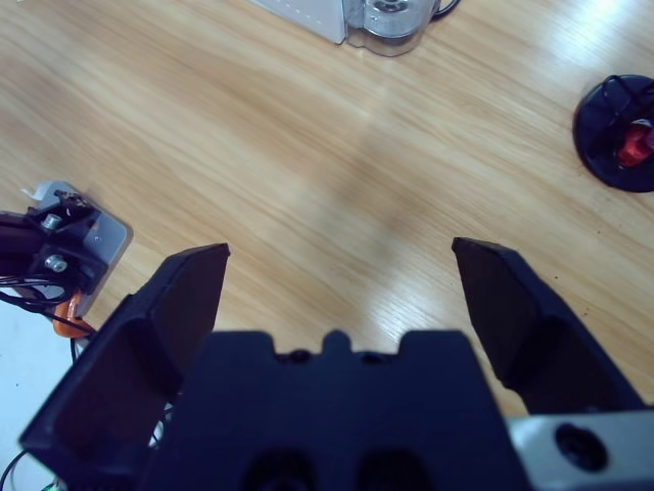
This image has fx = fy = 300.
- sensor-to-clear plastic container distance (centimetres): 26.7
